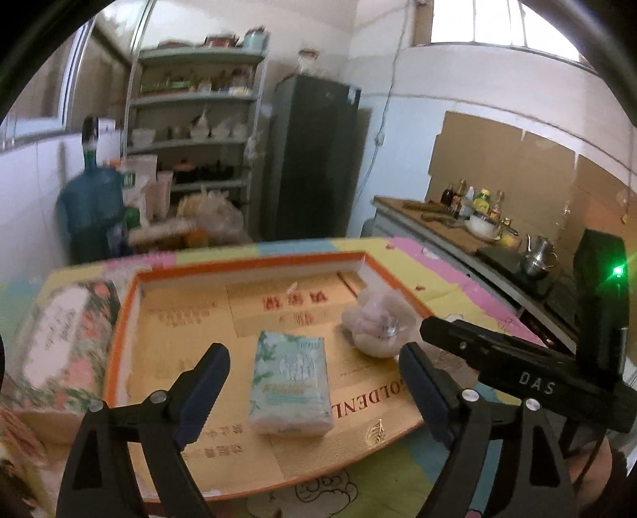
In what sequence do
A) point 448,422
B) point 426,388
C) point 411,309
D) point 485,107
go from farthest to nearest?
point 485,107 → point 411,309 → point 426,388 → point 448,422

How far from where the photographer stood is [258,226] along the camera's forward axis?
2212 mm

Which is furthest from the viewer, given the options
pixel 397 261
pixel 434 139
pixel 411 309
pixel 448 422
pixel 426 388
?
pixel 434 139

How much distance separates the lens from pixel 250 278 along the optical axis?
0.928ft

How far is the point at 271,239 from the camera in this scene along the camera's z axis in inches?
78.68

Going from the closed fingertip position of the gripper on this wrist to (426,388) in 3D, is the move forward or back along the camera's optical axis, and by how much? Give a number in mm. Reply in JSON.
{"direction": "back", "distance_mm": 49}

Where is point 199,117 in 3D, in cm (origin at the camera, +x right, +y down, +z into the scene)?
(-90.3, -123.3, 142.5)

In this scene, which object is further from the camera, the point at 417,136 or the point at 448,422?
the point at 417,136

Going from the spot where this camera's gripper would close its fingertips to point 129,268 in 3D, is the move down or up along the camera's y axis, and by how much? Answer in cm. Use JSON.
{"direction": "up", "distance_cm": 4.8}

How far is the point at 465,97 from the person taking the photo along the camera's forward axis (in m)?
0.976

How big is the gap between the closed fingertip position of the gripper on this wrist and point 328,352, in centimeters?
9.3

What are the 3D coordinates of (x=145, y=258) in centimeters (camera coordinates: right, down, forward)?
(-25.6, -2.9, 30.1)

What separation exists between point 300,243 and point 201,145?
1.791 meters

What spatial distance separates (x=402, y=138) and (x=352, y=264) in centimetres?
165.7

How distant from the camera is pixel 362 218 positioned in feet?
6.855

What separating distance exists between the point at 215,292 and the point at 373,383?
0.190 metres

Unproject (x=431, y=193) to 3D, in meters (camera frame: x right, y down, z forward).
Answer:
(0.750, -0.551, 1.397)

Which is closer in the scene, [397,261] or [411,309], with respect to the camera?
[411,309]

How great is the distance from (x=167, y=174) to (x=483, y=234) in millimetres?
1619

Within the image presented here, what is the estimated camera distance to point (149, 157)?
855 mm

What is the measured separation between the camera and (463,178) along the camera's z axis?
1.162 meters

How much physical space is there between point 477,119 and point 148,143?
2.144 meters

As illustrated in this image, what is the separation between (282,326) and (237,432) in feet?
0.380

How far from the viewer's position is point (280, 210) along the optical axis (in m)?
1.827

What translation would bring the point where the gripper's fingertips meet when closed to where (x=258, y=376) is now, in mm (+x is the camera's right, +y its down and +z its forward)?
(-39, 31, 22)

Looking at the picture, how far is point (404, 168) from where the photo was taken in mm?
1577

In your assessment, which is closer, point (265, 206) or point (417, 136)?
point (417, 136)
